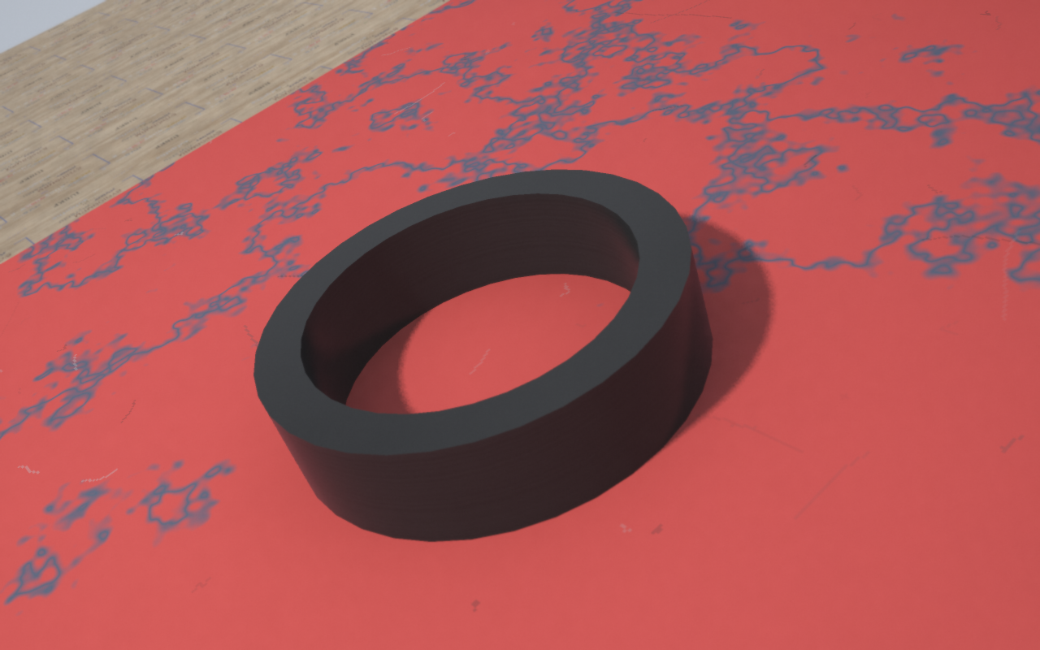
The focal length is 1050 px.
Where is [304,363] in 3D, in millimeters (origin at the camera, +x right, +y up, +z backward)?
(-46, -8, -226)

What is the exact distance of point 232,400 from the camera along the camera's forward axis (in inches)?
10.36

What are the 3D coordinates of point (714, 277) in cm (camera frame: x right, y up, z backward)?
(4.5, 1.1, -24.5)

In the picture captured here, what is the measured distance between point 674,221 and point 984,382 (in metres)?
0.069

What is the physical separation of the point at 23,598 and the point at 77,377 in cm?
8.3

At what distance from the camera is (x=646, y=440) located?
0.664 ft

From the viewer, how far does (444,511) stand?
198 mm

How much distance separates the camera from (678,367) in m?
0.205

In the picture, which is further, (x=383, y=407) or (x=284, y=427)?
(x=383, y=407)

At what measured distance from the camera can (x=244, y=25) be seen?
11.185ft

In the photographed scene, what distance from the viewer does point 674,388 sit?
205mm

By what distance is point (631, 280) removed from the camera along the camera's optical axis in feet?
0.807

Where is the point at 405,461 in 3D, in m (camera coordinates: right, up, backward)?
(-0.021, -0.025, -0.191)

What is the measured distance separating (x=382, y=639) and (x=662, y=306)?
0.080 meters

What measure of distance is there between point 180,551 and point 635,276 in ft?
0.382

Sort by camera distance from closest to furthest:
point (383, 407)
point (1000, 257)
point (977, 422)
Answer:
point (977, 422) < point (1000, 257) < point (383, 407)

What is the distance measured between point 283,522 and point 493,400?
0.194 feet

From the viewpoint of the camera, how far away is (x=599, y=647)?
17.4 centimetres

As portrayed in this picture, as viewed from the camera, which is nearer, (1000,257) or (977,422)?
(977,422)

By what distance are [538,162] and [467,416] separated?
0.461ft

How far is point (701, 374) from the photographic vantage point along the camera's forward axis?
215mm

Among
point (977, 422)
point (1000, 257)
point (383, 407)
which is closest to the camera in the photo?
point (977, 422)
